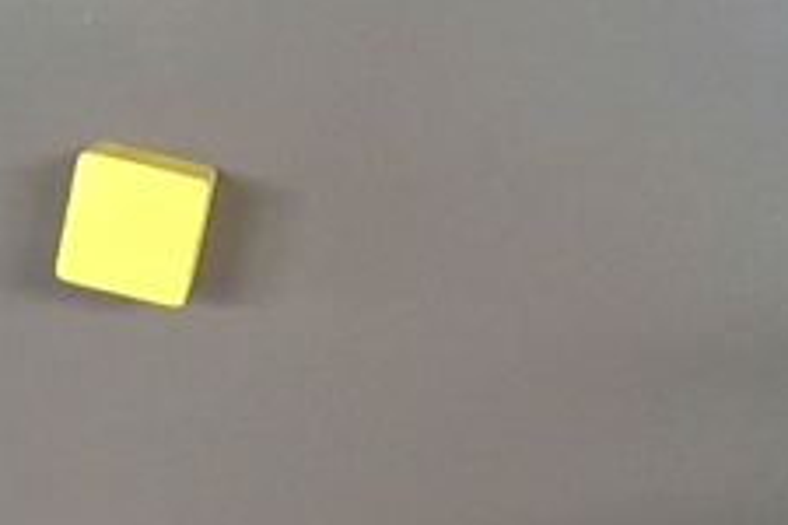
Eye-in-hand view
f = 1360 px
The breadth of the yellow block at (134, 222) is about 51 mm.
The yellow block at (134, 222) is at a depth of 508 mm.
